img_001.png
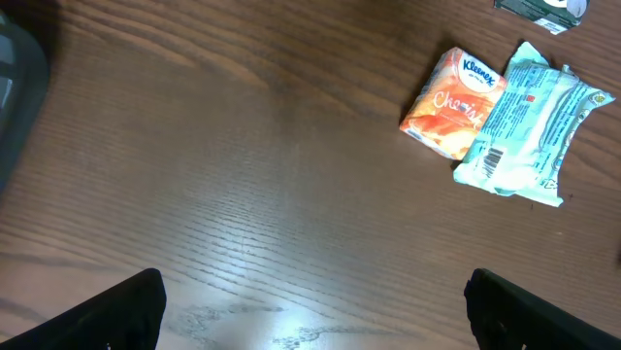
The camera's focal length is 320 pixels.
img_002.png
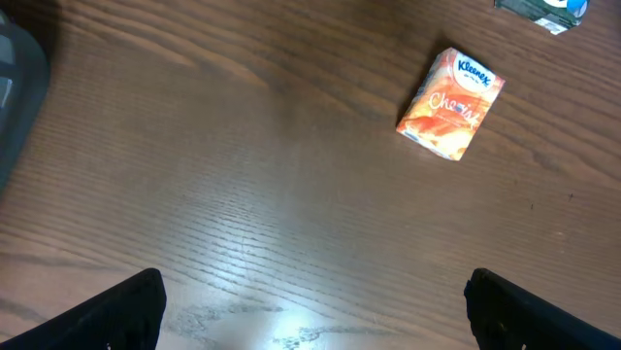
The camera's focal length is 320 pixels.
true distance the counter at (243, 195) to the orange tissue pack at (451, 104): 18.1 centimetres
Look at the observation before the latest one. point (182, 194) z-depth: 26.2 centimetres
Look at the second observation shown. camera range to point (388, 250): 28.1 centimetres
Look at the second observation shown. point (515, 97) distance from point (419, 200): 12.5 centimetres
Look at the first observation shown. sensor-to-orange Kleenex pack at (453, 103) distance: 24.1 centimetres
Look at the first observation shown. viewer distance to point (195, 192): 26.3 centimetres
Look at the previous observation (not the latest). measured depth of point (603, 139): 28.8 centimetres
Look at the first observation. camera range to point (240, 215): 26.7 centimetres
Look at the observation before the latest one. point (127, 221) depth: 26.0 centimetres
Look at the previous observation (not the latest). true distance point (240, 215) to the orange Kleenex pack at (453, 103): 19.4 centimetres
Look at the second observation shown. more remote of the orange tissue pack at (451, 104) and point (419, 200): Point (419, 200)
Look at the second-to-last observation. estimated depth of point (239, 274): 27.2 centimetres
